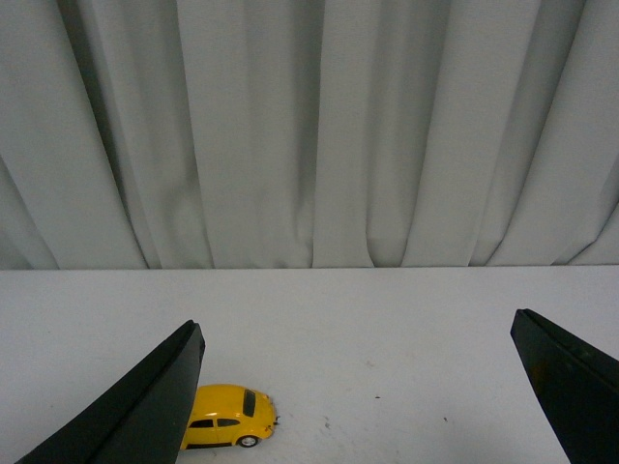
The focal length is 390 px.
| spatial distance the yellow beetle toy at (230,418) to point (386,442) | 139 mm |
| point (600,275) camera distance | 551 mm |
| point (334,263) camera range | 564 mm |
| point (489,271)-the yellow beetle toy at (230,418) closer to camera | the yellow beetle toy at (230,418) |
| point (386,442) camera distance | 340 mm |
| measured depth of point (393,19) | 378 mm |
| point (497,223) depth from viewpoint | 525 mm |
| range to point (274,236) | 533 mm |
